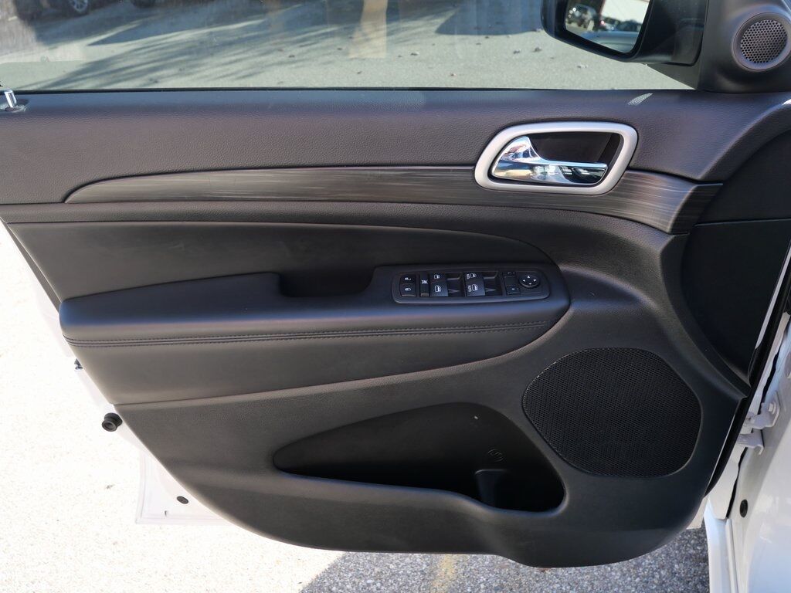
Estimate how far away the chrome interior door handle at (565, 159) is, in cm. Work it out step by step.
Endpoints: (482, 152), (630, 161)
Physical span ~ 16.3 cm
Apparent span = sqrt((630 - 482)**2 + (161 - 152)**2) = 148 px
Focal length ~ 550 px
Distance = focal length * physical span / apparent span = 550 * 16.3 / 148 = 60.6 cm
